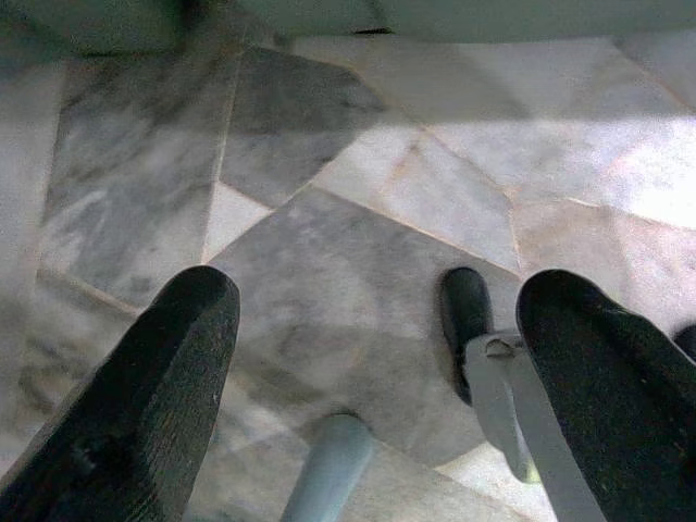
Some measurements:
Camera-to-spot at 30,342 range? Report lengths in cm. Leave out the unit.
75.6
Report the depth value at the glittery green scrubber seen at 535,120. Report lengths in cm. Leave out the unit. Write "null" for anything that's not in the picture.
null
Estimate the true distance between the marble floor seen at 359,174 and the spot at 546,171. Report lengths in cm. Leave out the unit. Write "null" for anything that's not in the picture.
25.8
Q: distance between the spot at 396,506 and the spot at 21,237? Report lengths in cm. Leave out the unit.
76.1
